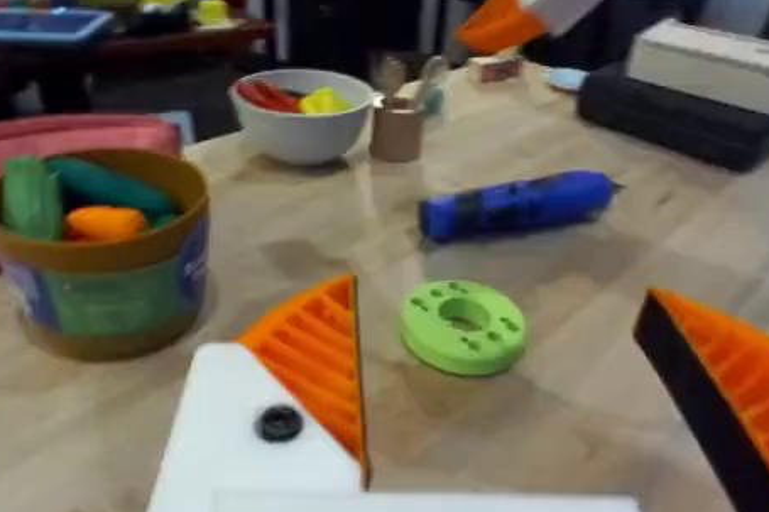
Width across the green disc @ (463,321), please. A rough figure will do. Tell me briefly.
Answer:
Close to 86 millimetres.
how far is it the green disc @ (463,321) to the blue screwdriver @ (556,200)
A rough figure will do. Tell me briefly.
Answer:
My estimate is 184 millimetres.
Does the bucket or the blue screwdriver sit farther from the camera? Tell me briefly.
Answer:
The more distant is the blue screwdriver.
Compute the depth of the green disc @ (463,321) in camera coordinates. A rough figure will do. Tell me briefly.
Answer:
About 459 millimetres from the camera.
